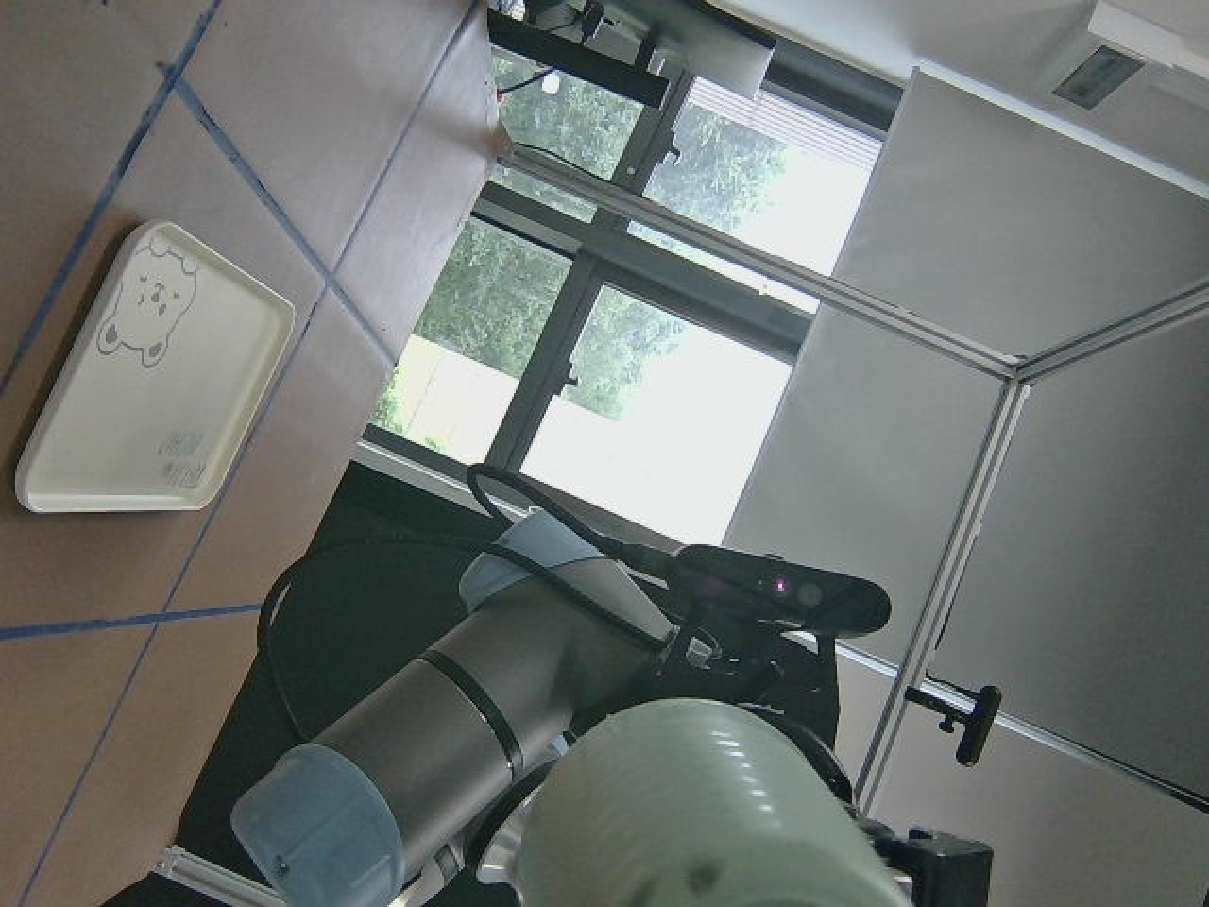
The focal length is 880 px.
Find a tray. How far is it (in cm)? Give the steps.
Location: (144, 420)
Endpoints: (101, 511), (222, 257)
Span in the image = √((222 − 101)² + (511 − 257)²) = 281 px
Physical span ≈ 22.5 cm
Depth = focal length × physical span / span in the image = 880 × 22.5 / 281 = 70.5 cm
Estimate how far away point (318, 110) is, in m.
0.782
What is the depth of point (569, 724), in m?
0.426
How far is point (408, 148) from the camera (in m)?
1.036
